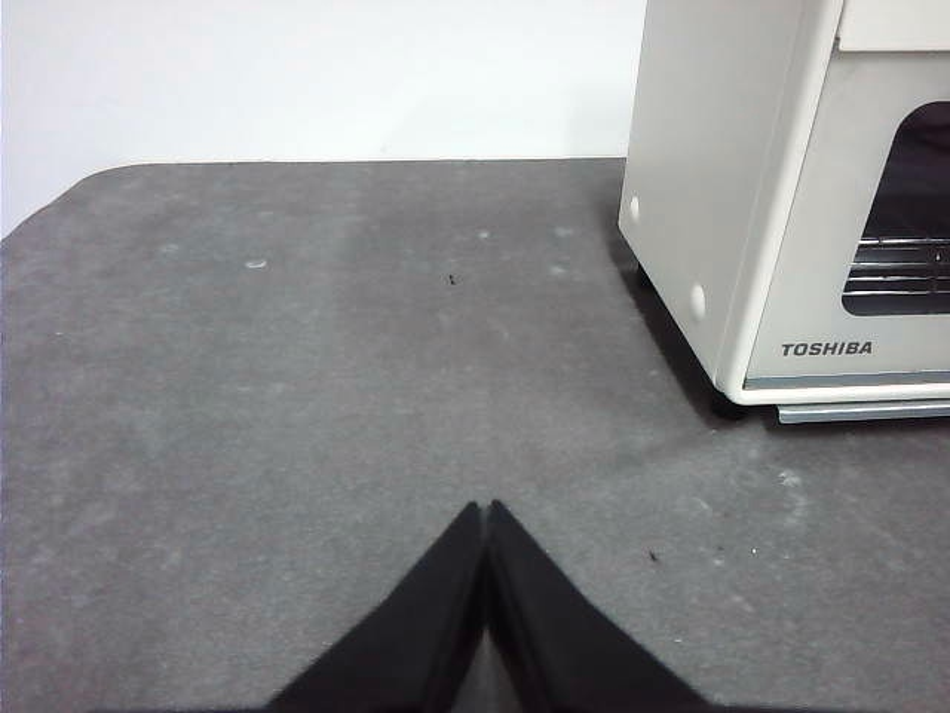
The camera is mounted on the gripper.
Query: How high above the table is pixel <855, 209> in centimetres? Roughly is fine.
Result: 12 cm.
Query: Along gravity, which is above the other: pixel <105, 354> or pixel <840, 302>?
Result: Pixel <840, 302>.
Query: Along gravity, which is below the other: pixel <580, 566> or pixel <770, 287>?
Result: Pixel <580, 566>.
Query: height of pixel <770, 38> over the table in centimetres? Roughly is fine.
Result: 18 cm.
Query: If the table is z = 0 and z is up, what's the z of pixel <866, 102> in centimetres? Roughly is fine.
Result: 16 cm.
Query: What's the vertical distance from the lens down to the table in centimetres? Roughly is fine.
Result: 21 cm.
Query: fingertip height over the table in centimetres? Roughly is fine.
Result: 12 cm.
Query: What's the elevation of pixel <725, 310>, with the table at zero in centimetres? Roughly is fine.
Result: 7 cm.
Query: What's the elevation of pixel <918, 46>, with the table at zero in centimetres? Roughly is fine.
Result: 18 cm.
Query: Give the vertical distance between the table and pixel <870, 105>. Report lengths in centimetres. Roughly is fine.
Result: 16 cm.
